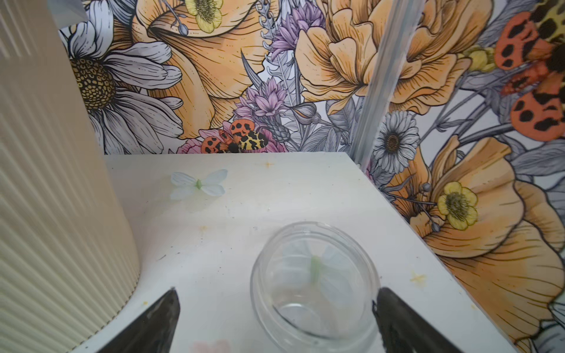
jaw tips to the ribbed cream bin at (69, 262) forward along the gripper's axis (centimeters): 3.9
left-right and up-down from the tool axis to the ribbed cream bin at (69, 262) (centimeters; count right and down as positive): (-14.9, 2.1)
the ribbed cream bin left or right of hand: left
